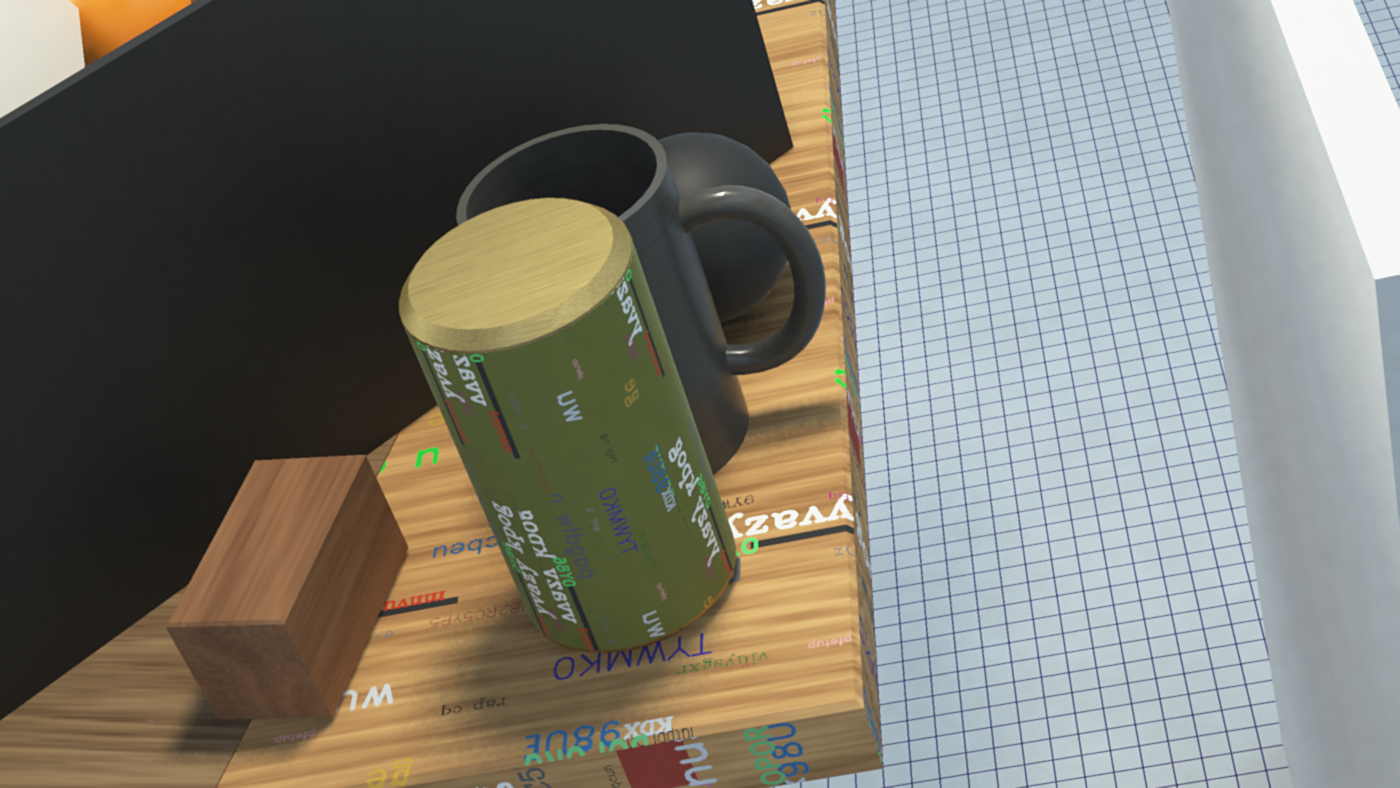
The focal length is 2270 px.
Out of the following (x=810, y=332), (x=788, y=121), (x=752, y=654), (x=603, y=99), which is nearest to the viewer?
(x=752, y=654)

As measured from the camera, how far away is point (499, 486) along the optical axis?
62.6 centimetres

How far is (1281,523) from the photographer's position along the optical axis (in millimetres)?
1003

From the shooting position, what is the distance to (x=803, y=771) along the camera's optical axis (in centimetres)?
64.0

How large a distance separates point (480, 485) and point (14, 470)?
0.15 meters

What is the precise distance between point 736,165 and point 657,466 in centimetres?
15.0

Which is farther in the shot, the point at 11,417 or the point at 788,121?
the point at 788,121

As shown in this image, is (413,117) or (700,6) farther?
(700,6)

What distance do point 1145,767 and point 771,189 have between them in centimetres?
76.4

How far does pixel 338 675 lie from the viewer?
2.219ft

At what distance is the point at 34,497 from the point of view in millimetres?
693

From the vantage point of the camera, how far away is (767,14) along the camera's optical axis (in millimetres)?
935

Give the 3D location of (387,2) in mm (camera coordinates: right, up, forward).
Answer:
(-98, 123, 714)

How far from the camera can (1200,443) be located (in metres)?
1.62

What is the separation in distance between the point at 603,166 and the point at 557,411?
0.423ft

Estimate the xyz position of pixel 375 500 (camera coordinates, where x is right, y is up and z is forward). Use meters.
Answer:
(-0.101, -0.033, 0.705)

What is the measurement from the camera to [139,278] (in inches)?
27.19
